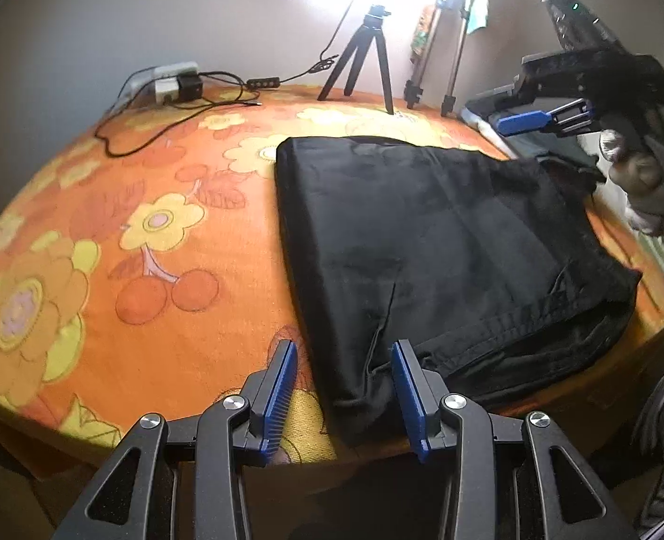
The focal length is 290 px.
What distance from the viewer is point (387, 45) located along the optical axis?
471 mm

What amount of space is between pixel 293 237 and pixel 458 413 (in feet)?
0.44

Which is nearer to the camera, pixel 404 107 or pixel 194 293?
pixel 194 293

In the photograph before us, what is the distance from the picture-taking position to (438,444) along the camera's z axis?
63 mm

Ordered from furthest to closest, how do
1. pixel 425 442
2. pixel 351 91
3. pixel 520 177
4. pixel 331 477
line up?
1. pixel 351 91
2. pixel 520 177
3. pixel 331 477
4. pixel 425 442

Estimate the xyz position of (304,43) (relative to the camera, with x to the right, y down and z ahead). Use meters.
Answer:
(-0.062, -0.460, 0.455)

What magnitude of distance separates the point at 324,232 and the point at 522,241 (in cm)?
16.0

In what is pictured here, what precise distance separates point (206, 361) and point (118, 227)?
13.9 centimetres

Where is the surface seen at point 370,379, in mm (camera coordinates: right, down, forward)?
(16, 45, 112)

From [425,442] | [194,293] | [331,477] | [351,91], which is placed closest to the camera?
[425,442]

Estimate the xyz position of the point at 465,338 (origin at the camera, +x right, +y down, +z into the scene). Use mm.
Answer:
(65, 33, 128)

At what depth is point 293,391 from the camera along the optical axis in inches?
4.61

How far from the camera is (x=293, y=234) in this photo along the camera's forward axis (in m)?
0.17

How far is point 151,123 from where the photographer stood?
1.093ft

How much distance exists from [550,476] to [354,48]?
21.06 inches

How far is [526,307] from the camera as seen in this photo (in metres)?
0.14

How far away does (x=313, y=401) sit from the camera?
115 mm

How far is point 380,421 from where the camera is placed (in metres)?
0.10

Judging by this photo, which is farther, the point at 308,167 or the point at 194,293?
the point at 308,167

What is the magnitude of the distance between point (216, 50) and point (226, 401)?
0.64 meters

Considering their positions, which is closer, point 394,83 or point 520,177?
point 520,177

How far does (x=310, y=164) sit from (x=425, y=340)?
0.15m

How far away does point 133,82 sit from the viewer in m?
0.38
